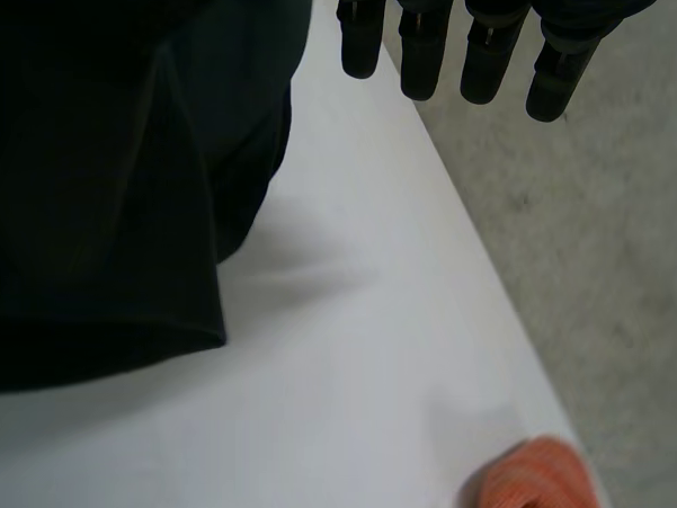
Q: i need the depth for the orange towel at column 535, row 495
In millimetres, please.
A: 272 mm
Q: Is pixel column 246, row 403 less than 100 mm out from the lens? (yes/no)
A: No
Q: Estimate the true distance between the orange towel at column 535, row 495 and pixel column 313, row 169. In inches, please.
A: 10.8 in
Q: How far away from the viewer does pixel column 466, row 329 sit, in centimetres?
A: 45.4 cm
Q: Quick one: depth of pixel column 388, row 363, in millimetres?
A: 313 mm
